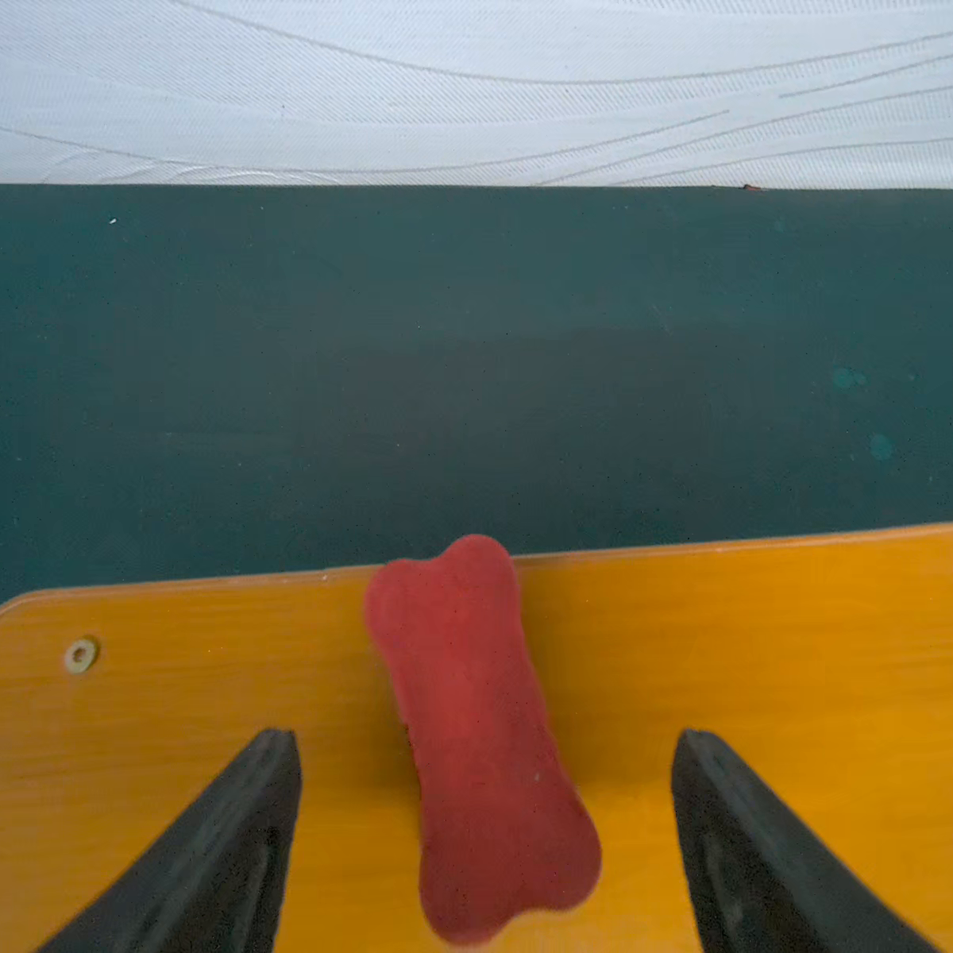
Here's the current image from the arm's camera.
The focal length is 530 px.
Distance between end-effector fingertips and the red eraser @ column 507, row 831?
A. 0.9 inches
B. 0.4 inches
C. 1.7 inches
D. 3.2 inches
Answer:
A
